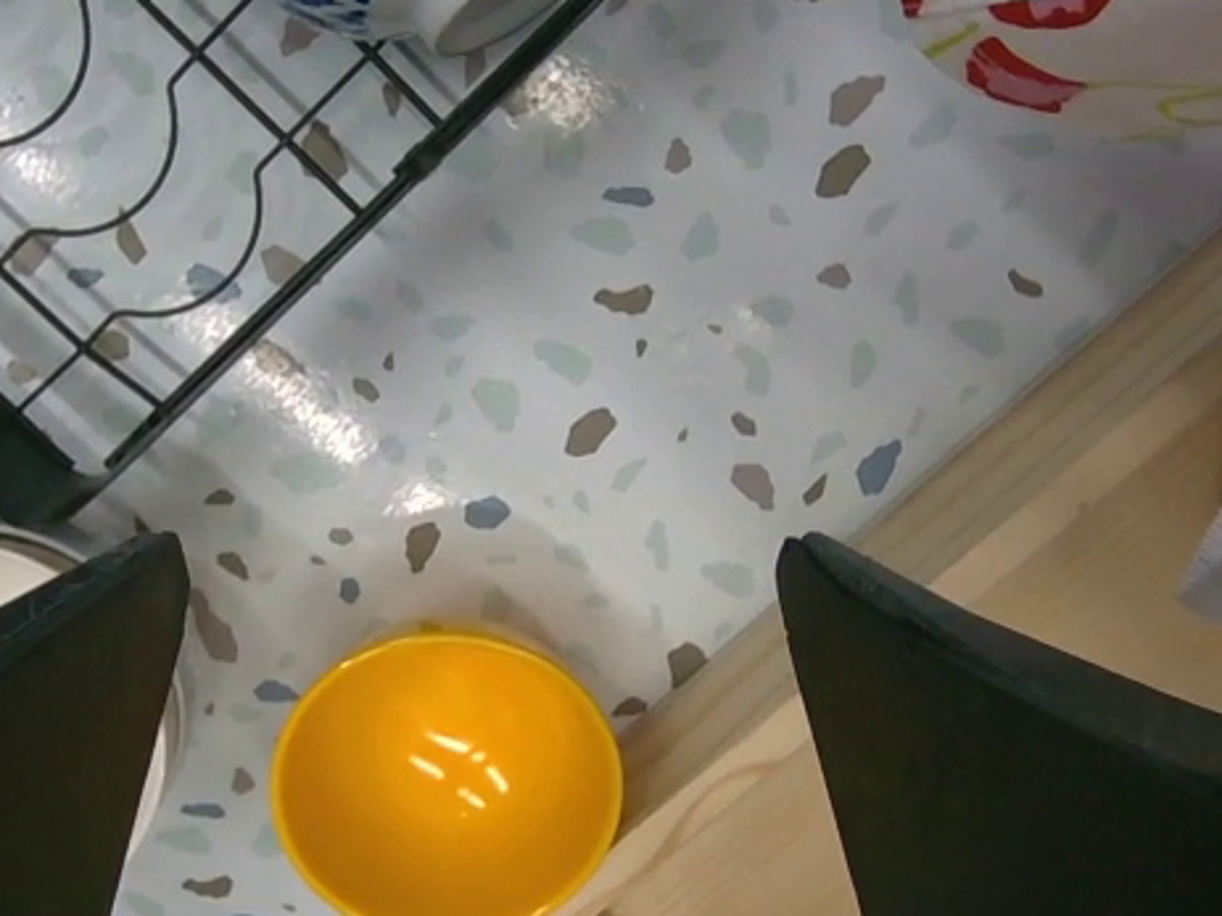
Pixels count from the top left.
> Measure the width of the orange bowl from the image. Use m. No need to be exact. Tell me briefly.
The orange bowl has a width of 0.11 metres.
